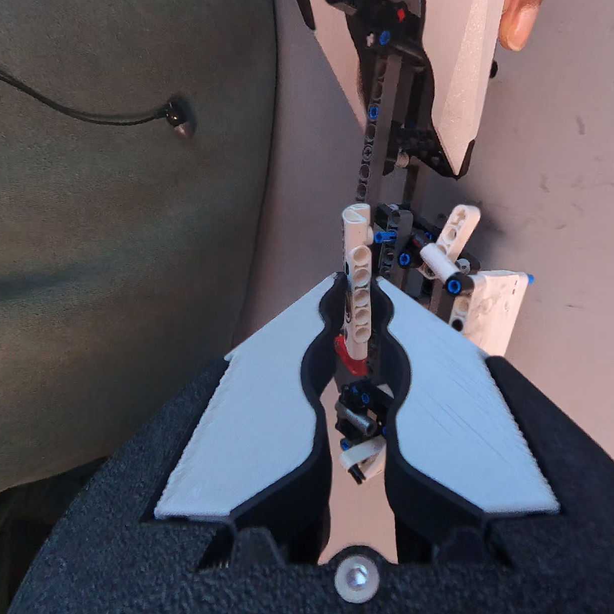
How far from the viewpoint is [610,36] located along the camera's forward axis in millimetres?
160

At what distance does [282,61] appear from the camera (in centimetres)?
32.4

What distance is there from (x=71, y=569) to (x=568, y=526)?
72 mm

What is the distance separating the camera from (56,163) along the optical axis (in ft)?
0.797

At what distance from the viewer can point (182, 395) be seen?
0.089 metres

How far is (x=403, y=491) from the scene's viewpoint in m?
0.069

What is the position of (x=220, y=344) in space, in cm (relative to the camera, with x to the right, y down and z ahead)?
(-6.6, 3.2, 34.0)

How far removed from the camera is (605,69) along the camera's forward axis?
16.1 cm

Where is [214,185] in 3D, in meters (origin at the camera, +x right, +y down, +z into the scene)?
(-0.061, -0.085, 0.301)

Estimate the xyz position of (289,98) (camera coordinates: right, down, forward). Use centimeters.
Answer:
(-0.9, -15.9, 32.0)

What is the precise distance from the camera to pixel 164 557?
6.0 centimetres

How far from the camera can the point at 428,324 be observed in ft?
0.341

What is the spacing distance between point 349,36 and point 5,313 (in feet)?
0.711

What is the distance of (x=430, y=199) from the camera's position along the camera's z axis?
228 mm
